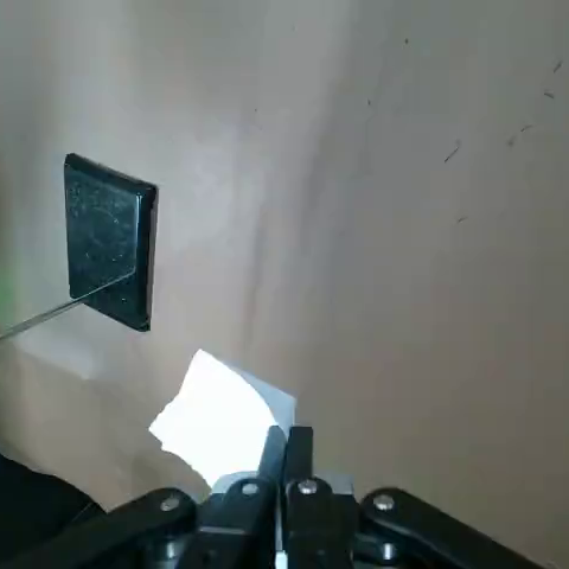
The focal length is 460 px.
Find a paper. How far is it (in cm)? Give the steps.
Pixel: (223, 411)
Edges: (194, 469), (252, 376)
Apparent span = sqrt((252 - 194)^2 + (469 - 376)^2) = 110 px
True span ≈ 4.0 cm
Depth = focal length * true span / apparent span = 460 * 4.0 / 110 = 16.7 cm
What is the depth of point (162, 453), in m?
0.726
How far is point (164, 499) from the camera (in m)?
0.102
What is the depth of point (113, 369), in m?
0.695
